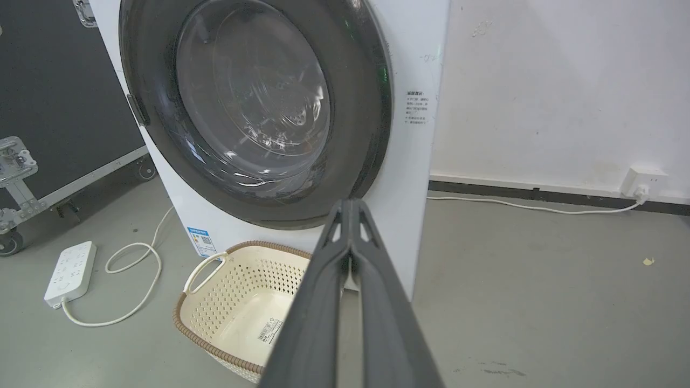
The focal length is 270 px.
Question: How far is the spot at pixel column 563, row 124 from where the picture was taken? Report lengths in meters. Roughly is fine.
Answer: About 0.80 m.

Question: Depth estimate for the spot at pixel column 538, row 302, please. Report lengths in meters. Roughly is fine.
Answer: About 0.62 m.

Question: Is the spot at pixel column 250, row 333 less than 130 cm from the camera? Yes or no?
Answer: Yes.

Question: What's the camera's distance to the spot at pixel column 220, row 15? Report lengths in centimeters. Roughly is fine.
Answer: About 40 cm.

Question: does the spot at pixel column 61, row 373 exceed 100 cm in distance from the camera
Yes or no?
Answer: No.

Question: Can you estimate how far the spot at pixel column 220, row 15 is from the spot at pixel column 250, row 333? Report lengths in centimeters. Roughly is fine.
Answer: About 63 cm.

